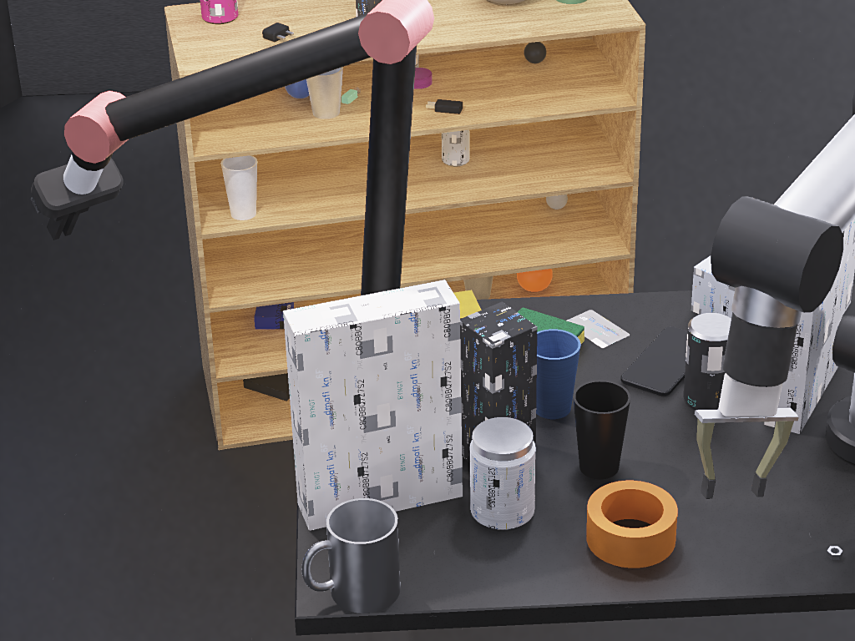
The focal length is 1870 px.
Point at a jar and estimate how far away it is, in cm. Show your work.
Location: (502, 473)
Edge pixels: (502, 417), (502, 529)
Span in pixels = 529 - 417 = 112 px
Physical span ~ 13.9 cm
Distance from the camera = focal length * physical span / span in pixels = 1870 * 13.9 / 112 = 232.1 cm
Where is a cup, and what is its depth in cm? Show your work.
Location: (600, 426)
Edge pixels: (601, 381), (601, 478)
Span in pixels = 478 - 381 = 97 px
Physical span ~ 12.6 cm
Distance from the camera = focal length * physical span / span in pixels = 1870 * 12.6 / 97 = 242.9 cm
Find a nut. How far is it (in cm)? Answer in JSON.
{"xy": [834, 552], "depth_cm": 227.3}
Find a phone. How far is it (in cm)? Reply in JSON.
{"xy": [660, 363], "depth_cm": 260.3}
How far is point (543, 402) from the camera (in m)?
2.499
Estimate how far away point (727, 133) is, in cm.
465.2
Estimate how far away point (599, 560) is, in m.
2.271
